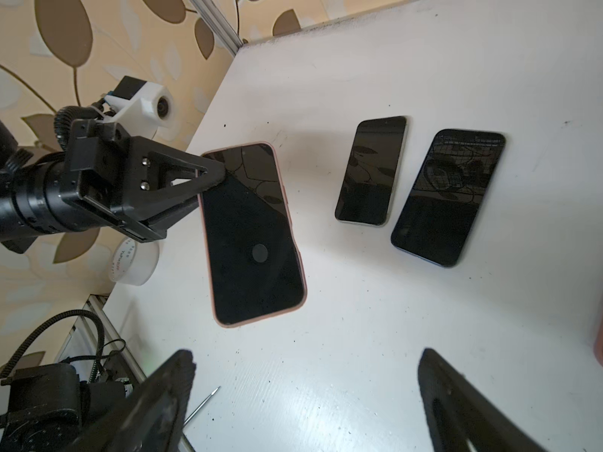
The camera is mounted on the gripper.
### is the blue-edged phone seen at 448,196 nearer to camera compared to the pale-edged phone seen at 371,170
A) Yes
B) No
A

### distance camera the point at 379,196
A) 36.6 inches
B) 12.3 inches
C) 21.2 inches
B

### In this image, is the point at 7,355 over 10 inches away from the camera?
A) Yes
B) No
A

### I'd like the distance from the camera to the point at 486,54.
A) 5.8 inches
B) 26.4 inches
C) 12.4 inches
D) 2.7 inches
C

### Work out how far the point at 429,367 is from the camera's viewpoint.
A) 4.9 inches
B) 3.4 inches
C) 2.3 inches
B

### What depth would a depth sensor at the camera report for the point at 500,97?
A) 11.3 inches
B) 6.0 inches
A

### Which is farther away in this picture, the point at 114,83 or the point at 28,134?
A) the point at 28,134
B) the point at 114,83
B

